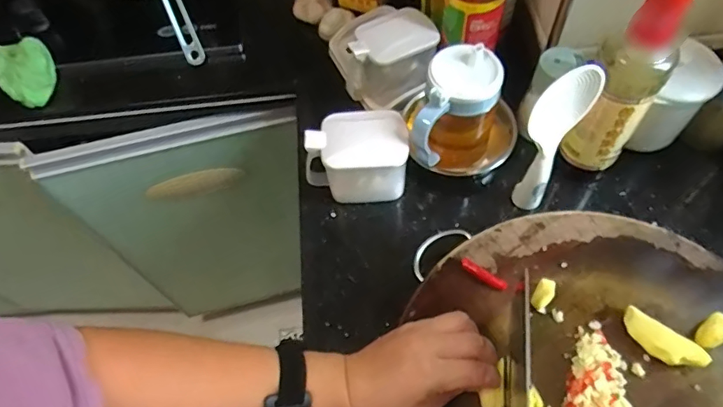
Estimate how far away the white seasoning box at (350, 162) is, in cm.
56.7
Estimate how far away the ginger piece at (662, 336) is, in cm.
43.9
